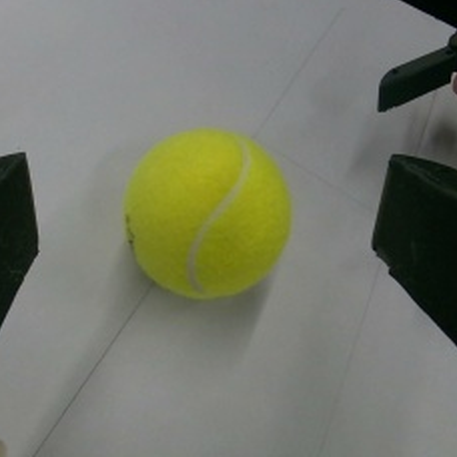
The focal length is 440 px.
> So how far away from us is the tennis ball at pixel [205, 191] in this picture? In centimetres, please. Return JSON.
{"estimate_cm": 14.6}
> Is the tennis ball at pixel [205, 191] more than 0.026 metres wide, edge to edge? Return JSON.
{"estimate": true}
